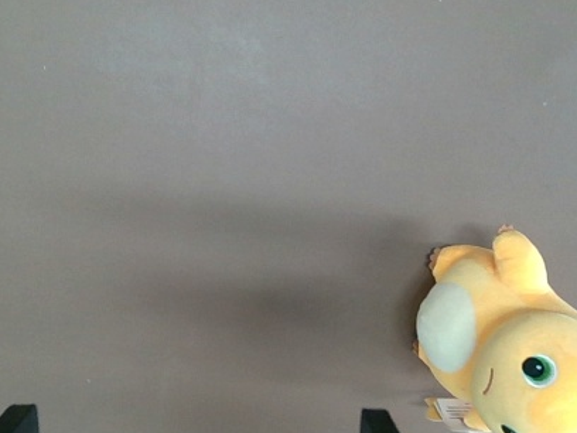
I want to know how far the spot at pixel (239, 319) is from the camera.
around 60.0cm
Give me the depth of the spot at pixel (398, 361).
around 62.5cm
In this picture, how far from the camera is the spot at pixel (103, 265)?
around 57.4cm
